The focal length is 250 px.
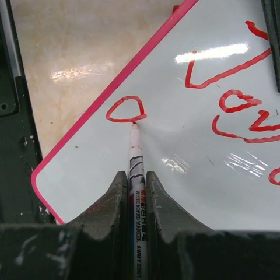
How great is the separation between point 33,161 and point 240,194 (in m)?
0.258

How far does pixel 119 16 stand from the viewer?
35.1 cm

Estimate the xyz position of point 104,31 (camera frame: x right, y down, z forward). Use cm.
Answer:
(-4.9, -15.0, 34.8)

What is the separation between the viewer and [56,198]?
0.271 metres

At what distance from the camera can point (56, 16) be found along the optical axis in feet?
1.140

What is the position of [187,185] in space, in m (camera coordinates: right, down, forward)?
(0.036, 0.034, 0.190)

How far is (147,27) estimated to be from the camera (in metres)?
0.351

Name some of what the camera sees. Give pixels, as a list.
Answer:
- whiteboard marker (135,146)

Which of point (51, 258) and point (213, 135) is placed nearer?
point (51, 258)

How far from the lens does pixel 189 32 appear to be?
0.151 m

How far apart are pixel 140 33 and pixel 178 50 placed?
8.44 inches

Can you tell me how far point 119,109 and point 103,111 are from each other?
0.050 feet

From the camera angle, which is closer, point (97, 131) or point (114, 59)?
point (97, 131)

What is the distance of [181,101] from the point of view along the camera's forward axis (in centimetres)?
16.8

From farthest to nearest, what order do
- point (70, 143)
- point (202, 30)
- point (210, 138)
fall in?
point (70, 143) > point (210, 138) > point (202, 30)

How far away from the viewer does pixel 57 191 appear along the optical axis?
26.6 centimetres

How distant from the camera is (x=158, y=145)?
7.44 inches

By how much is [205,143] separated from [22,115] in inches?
10.12
